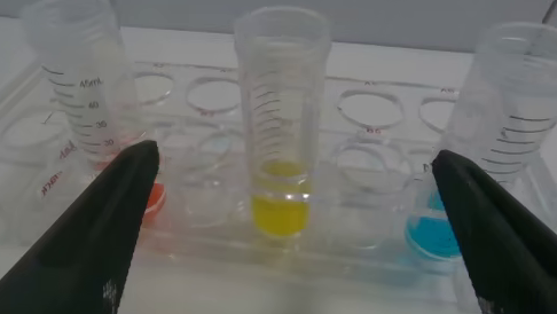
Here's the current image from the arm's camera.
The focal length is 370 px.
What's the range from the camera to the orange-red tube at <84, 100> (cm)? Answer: 13
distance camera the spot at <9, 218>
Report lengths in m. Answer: 0.22
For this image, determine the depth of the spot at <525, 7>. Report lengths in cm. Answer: 33
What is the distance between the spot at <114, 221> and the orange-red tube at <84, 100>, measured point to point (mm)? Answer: 62
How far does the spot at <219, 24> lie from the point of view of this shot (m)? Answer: 0.37
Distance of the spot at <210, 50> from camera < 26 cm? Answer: no
